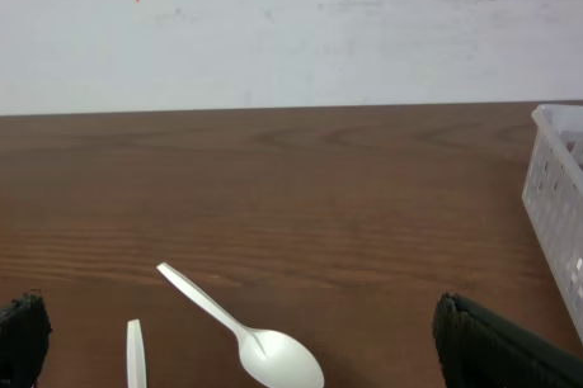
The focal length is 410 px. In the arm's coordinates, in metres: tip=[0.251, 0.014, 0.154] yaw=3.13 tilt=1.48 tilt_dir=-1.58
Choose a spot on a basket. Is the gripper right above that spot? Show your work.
Basket: pixel (582, 185)
Spot straight below the gripper: below the image
Gap right in the image ~ 0.213 m
Gap up in the image ~ 0.151 m
Image right, in the arm's axes = (cos(yaw), sin(yaw)) = (cos(3.13), sin(3.13)) = (-1.000, 0.012)
Image up, in the arm's axes = (-sin(yaw), cos(yaw)) = (-0.012, -1.000)
Move = gap right * image right + gap up * image up = 0.213 * (-1.000, 0.012) + 0.151 * (-0.012, -1.000) = (-0.215, -0.148) m
New position = tip + move = (0.251, 0.014) + (-0.215, -0.148) = (0.036, -0.134) m
Distance to move = sqrt((-0.215)**2 + (-0.148)**2) = 0.261 m
Lined up (within 0.02 m)? 0.261 >= 0.02, so no
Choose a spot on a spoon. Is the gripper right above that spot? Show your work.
Spoon: pixel (280, 363)
Spot straight below the gripper: below the image
Gap right in the image ~ 0.018 m
Gap up in the image ~ 0.093 m
Image right, in the arm's axes = (cos(yaw), sin(yaw)) = (cos(3.13), sin(3.13)) = (-1.000, 0.012)
Image up, in the arm's axes = (-sin(yaw), cos(yaw)) = (-0.012, -1.000)
Move = gap right * image right + gap up * image up = 0.018 * (-1.000, 0.012) + 0.093 * (-0.012, -1.000) = (-0.019, -0.093) m
New position = tip + move = (0.251, 0.014) + (-0.019, -0.093) = (0.232, -0.079) m
Distance to move = sqrt((-0.019)**2 + (-0.093)**2) = 0.095 m
Lined up (within 0.02 m)? 0.095 >= 0.02, so no
